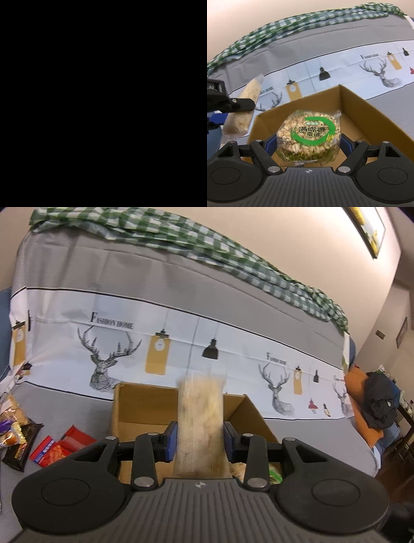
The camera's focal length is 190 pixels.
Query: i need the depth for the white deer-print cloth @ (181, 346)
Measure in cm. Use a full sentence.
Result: From the viewpoint of this photo, the white deer-print cloth @ (181, 346) is 57.6 cm away.
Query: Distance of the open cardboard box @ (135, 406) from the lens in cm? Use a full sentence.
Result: The open cardboard box @ (135, 406) appears at a camera distance of 34.4 cm.
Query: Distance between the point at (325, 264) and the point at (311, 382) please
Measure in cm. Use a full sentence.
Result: The point at (325, 264) and the point at (311, 382) sit about 69.8 cm from each other.
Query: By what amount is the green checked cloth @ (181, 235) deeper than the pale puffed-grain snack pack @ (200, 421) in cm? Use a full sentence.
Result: Relative to the camera, the green checked cloth @ (181, 235) is deeper than the pale puffed-grain snack pack @ (200, 421) by 30.8 cm.
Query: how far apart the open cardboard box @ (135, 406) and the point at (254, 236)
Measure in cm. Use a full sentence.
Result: The 3D distance between the open cardboard box @ (135, 406) and the point at (254, 236) comes to 79.2 cm.
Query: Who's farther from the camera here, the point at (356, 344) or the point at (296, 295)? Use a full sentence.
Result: Of the point at (356, 344) and the point at (296, 295), the one farther from the camera is the point at (356, 344).
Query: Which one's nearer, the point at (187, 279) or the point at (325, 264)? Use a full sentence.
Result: Of the two, the point at (187, 279) and the point at (325, 264), the one nearest the camera is the point at (187, 279).
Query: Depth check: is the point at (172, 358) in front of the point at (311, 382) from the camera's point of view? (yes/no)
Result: Yes
